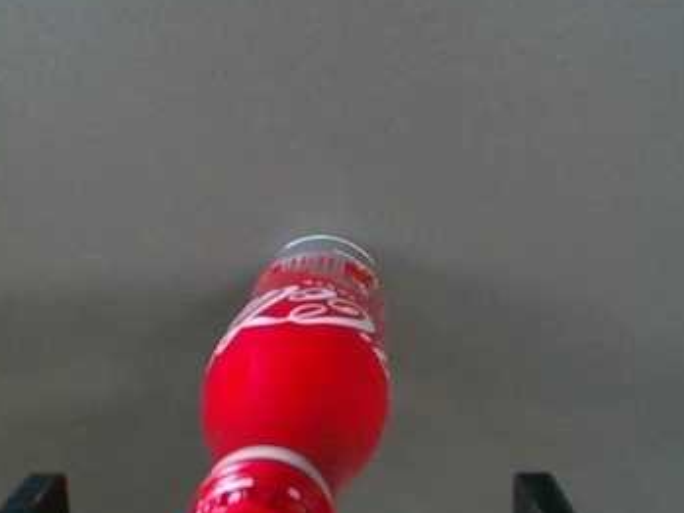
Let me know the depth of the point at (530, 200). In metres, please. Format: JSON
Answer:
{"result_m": 0.299}
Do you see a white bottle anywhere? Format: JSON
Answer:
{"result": false}
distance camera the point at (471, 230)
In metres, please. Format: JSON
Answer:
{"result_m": 0.301}
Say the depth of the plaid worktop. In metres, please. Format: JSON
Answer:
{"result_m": null}
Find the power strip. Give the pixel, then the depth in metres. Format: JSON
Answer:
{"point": null, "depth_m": null}
